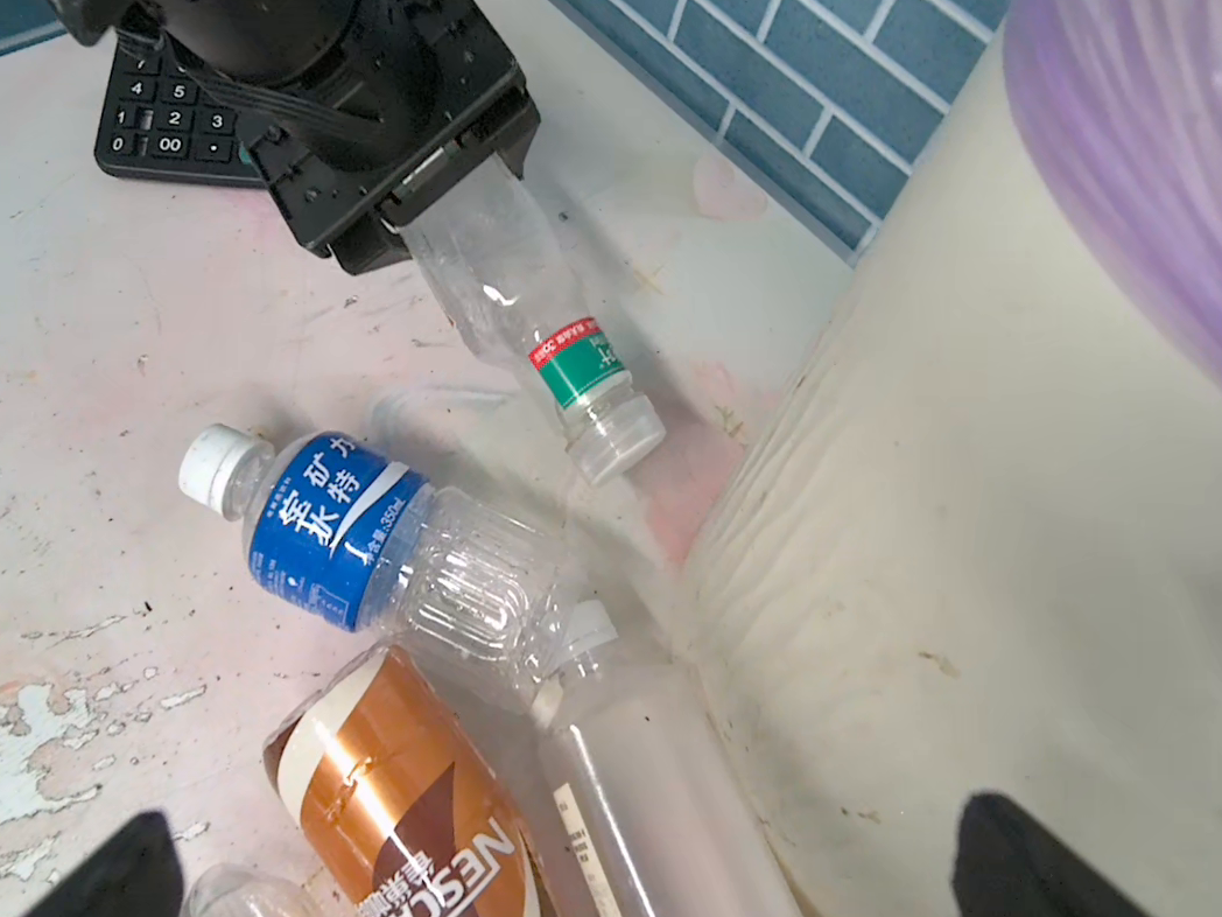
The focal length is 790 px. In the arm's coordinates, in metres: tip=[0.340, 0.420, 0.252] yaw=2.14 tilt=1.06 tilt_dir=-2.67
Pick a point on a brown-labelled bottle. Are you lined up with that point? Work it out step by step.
Brown-labelled bottle: pixel (439, 825)
Going straight down, the gripper lands at: (449, 912)
Error right in the image ~ -0.005 m
Error up in the image ~ 0.021 m
Image right, in the arm's axes = (cos(yaw), sin(yaw)) = (cos(2.14), sin(2.14)) = (-0.539, 0.842)
Image up, in the arm's axes = (-sin(yaw), cos(yaw)) = (-0.842, -0.539)
Move = error right * image right + error up * image up = -0.005 * (-0.539, 0.842) + 0.021 * (-0.842, -0.539) = (-0.015, -0.016) m
New position = tip + move = (0.340, 0.420) + (-0.015, -0.016) = (0.325, 0.404) m
Length of the move = sqrt((-0.015)**2 + (-0.016)**2) = 0.022 m
Lined up (within 0.02 m)? 0.022 >= 0.02, so no
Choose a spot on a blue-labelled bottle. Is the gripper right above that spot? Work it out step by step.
Blue-labelled bottle: pixel (343, 533)
Going straight down, the gripper lands at: (449, 912)
Error right in the image ~ -0.046 m
Error up in the image ~ 0.108 m
Image right, in the arm's axes = (cos(yaw), sin(yaw)) = (cos(2.14), sin(2.14)) = (-0.539, 0.842)
Image up, in the arm's axes = (-sin(yaw), cos(yaw)) = (-0.842, -0.539)
Move = error right * image right + error up * image up = -0.046 * (-0.539, 0.842) + 0.108 * (-0.842, -0.539) = (-0.066, -0.097) m
New position = tip + move = (0.340, 0.420) + (-0.066, -0.097) = (0.274, 0.323) m
Length of the move = sqrt((-0.066)**2 + (-0.097)**2) = 0.117 m
Lined up (within 0.02 m)? 0.117 >= 0.02, so no
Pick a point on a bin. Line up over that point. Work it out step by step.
Bin: pixel (934, 568)
Going straight down, the gripper lands at: (449, 912)
Error right in the image ~ 0.083 m
Error up in the image ~ 0.049 m
Image right, in the arm's axes = (cos(yaw), sin(yaw)) = (cos(2.14), sin(2.14)) = (-0.539, 0.842)
Image up, in the arm's axes = (-sin(yaw), cos(yaw)) = (-0.842, -0.539)
Move = error right * image right + error up * image up = 0.083 * (-0.539, 0.842) + 0.049 * (-0.842, -0.539) = (-0.086, 0.043) m
New position = tip + move = (0.340, 0.420) + (-0.086, 0.043) = (0.254, 0.463) m
Length of the move = sqrt((-0.086)**2 + 0.043**2) = 0.096 m
Lined up before moving (within 0.02 m)? 0.096 >= 0.02, so no
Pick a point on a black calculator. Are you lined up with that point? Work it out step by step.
Black calculator: pixel (164, 128)
Going straight down, the gripper lands at: (449, 912)
Error right in the image ~ -0.174 m
Error up in the image ~ 0.337 m
Image right, in the arm's axes = (cos(yaw), sin(yaw)) = (cos(2.14), sin(2.14)) = (-0.539, 0.842)
Image up, in the arm's axes = (-sin(yaw), cos(yaw)) = (-0.842, -0.539)
Move = error right * image right + error up * image up = -0.174 * (-0.539, 0.842) + 0.337 * (-0.842, -0.539) = (-0.190, -0.328) m
New position = tip + move = (0.340, 0.420) + (-0.190, -0.328) = (0.150, 0.092) m
Length of the move = sqrt((-0.190)**2 + (-0.328)**2) = 0.379 m
Lined up (within 0.02 m)? 0.379 >= 0.02, so no
